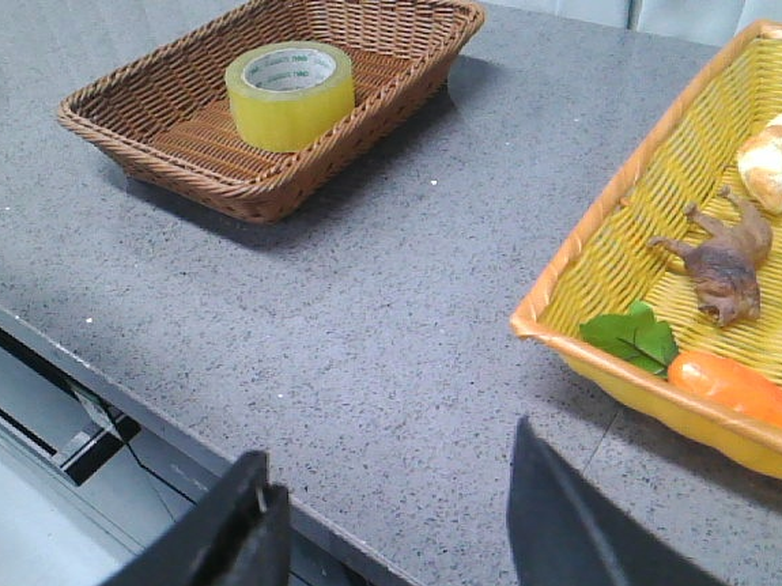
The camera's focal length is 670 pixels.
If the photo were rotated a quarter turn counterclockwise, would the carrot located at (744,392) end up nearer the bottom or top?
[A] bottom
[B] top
[B]
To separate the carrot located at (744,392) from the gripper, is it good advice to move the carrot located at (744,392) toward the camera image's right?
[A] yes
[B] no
[A]
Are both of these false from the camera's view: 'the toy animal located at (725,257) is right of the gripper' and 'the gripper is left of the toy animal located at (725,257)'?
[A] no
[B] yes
[A]
